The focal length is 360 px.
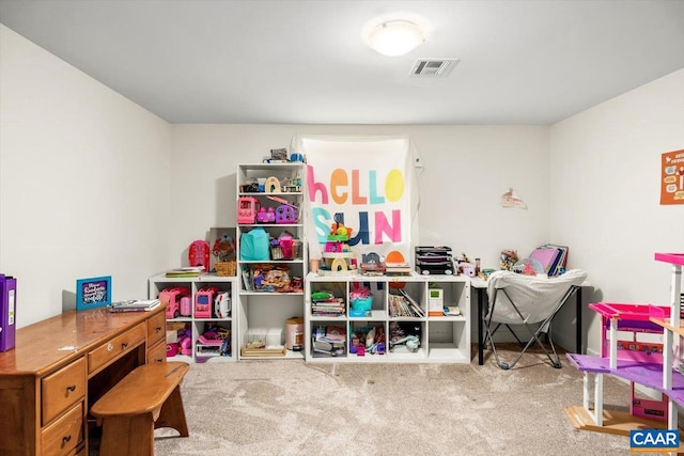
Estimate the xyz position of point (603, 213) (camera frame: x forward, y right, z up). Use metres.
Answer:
(3.20, 2.33, 0.13)

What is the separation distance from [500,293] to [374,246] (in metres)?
1.32

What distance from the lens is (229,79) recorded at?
2666mm

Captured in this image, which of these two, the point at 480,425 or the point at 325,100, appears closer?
the point at 480,425

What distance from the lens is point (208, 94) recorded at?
117 inches

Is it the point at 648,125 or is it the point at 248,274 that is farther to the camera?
the point at 248,274

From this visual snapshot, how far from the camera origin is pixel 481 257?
395 centimetres

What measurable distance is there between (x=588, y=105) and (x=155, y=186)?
4178 millimetres

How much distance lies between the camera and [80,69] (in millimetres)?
2514

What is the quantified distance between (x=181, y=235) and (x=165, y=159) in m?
0.82

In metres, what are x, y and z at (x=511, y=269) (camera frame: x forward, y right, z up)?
(3.76, 1.77, -0.44)

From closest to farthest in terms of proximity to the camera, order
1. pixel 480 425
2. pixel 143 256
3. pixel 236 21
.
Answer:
1. pixel 236 21
2. pixel 480 425
3. pixel 143 256

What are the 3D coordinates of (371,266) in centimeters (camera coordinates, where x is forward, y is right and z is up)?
(353, 29, -38)

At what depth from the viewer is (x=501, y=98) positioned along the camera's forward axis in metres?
3.08

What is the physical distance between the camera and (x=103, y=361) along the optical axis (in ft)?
6.04

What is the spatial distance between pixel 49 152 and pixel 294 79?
5.46ft

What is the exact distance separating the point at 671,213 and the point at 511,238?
58.0 inches

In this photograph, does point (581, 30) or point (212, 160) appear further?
point (212, 160)

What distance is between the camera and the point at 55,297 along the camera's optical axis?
7.52 feet

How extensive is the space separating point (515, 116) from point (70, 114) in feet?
12.5

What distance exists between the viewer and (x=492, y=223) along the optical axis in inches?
156

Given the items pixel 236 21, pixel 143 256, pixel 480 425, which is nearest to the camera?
pixel 236 21

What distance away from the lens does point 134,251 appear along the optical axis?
10.6 feet
